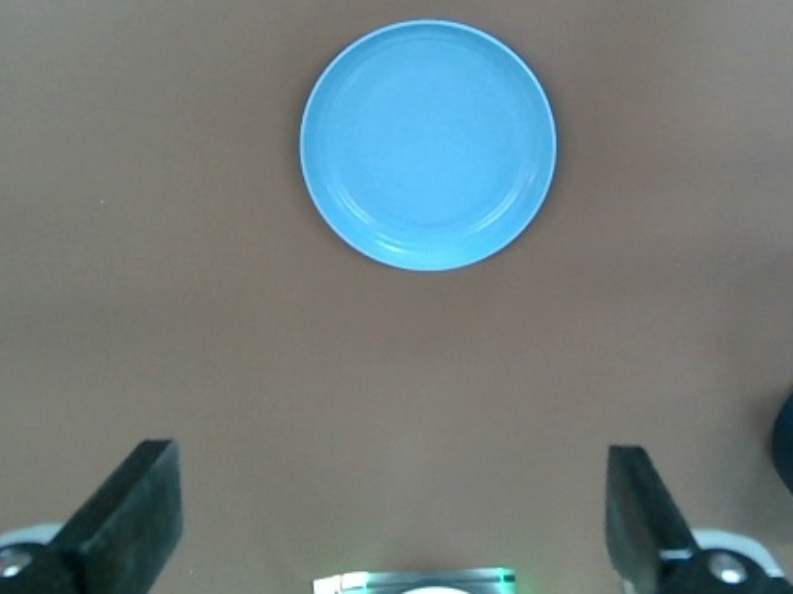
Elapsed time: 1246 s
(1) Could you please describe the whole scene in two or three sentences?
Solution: The photo looks down on a plain brownish surface with a round, light blue plate resting on it. Two dark gripper fingers reach in from the lower corners, and part of a device with a greenish glow shows at the bottom edge. A dark, rounded object is only partly visible at the right edge.
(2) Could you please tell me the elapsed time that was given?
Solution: 1246 seconds
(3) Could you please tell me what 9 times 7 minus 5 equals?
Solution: It equals 58.
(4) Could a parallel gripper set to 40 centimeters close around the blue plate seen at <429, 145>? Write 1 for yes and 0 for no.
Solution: 1
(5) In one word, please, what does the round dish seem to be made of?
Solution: Plastic
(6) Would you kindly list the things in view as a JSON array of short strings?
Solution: ["blue plate", "two dark gripper fingers", "part of a device with a greenish glow", "dark rounded object at the right edge", "brownish surface"]
